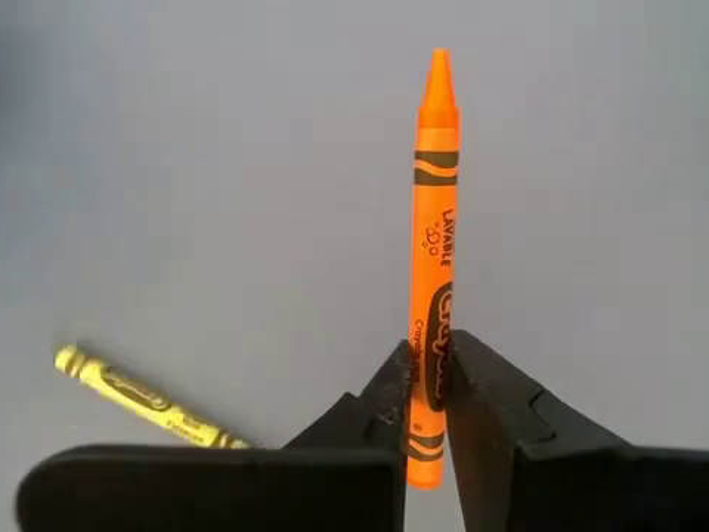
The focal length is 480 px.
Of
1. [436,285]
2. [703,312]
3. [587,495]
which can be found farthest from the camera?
[703,312]

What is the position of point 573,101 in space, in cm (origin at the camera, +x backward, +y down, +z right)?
(-15.8, -5.5, 7.3)

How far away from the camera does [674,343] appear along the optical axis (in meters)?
0.153

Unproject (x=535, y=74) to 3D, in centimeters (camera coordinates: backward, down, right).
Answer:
(-15.9, -6.4, 6.1)

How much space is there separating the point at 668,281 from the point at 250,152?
14.7cm

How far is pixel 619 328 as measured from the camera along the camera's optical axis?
0.155m

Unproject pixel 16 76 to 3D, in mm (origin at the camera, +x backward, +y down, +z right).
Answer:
(-176, -69, -123)

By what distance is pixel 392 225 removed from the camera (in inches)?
6.40

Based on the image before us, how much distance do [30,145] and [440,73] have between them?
6.34 inches

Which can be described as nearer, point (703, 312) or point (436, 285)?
point (436, 285)

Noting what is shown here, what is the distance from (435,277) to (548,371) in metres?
0.090

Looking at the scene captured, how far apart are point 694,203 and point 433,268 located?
0.387 ft

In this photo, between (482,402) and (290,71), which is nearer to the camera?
(482,402)

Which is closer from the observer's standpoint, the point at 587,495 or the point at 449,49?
the point at 587,495

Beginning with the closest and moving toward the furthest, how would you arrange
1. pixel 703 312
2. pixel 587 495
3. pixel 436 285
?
pixel 587 495
pixel 436 285
pixel 703 312

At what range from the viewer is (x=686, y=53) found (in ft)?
0.507

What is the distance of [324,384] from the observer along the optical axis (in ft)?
0.538

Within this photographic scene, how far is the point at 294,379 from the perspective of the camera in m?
0.165

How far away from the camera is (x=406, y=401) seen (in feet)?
0.235

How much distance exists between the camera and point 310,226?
6.51 inches

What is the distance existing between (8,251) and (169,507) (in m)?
0.181

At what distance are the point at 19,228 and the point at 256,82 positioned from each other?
101mm

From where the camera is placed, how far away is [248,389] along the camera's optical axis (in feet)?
0.546
